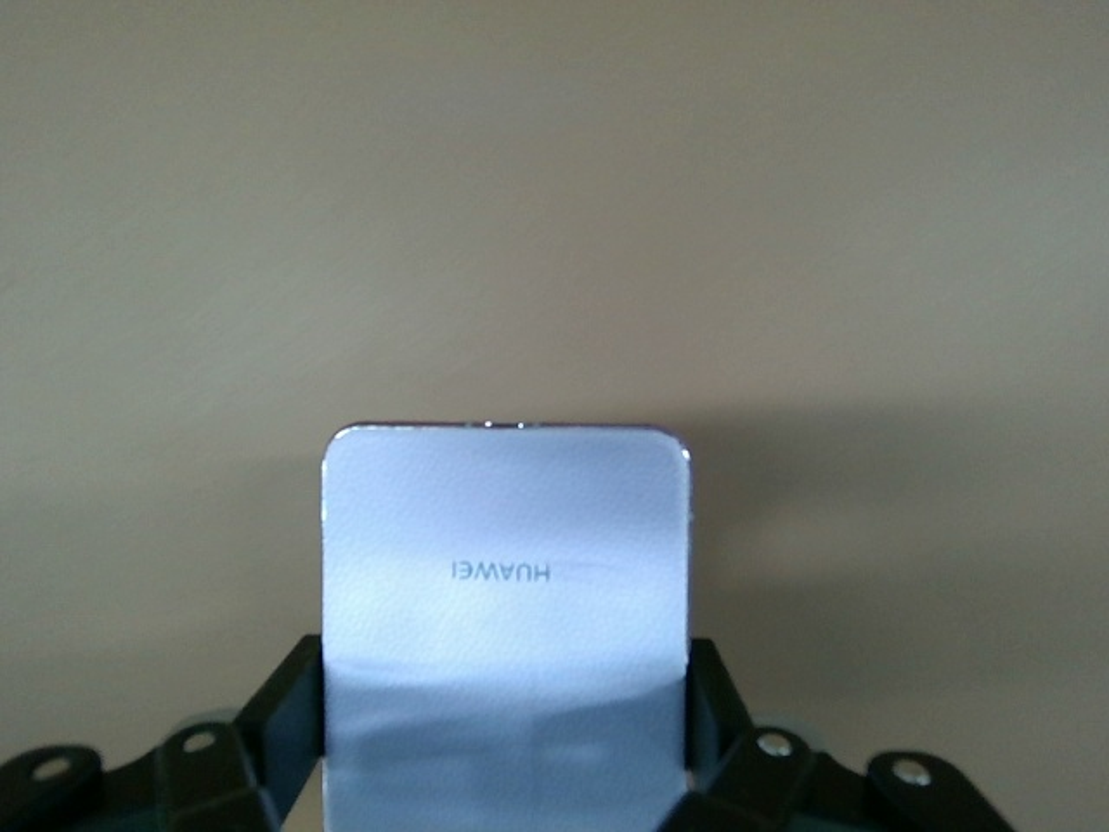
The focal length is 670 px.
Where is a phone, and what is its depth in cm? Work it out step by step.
Location: (506, 562)
Opposite edges: (323, 627), (687, 627)
Size in pixels = 687 - 323 = 364 px
Real size ~ 7.3 cm
Distance = focal length * real size / size in pixels = 670 * 7.3 / 364 = 13.4 cm
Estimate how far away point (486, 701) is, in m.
0.13
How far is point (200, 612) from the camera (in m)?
0.20
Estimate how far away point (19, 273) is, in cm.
19.7
